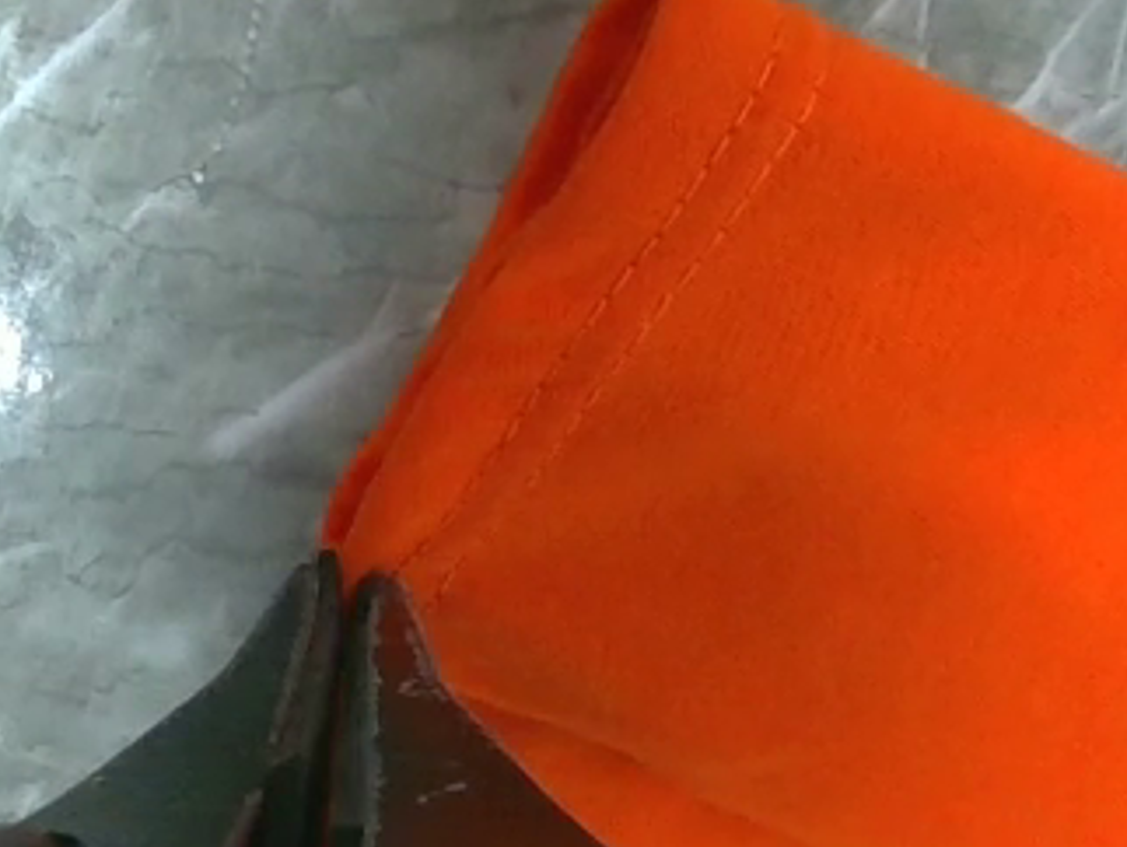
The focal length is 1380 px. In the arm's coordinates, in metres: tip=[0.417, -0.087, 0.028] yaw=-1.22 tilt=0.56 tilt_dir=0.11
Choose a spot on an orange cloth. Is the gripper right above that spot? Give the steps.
Orange cloth: pixel (859, 484)
Where the gripper would land: (343, 557)
Gap right in the picture ~ 0.062 m
Gap up in the picture ~ 0.008 m
Picture right, in the arm's axes = (cos(yaw), sin(yaw)) = (cos(-1.22), sin(-1.22)) = (0.344, -0.939)
Picture up, in the arm's axes = (-sin(yaw), cos(yaw)) = (0.939, 0.344)
Move = gap right * picture right + gap up * picture up = 0.062 * (0.344, -0.939) + 0.008 * (0.939, 0.344) = (0.029, -0.055) m
Target = tip + move = (0.417, -0.087) + (0.029, -0.055) = (0.446, -0.142) m
Length of the move = sqrt(0.029**2 + (-0.055)**2) = 0.062 m
Lined up (within 0.02 m)? 0.062 >= 0.02, so no
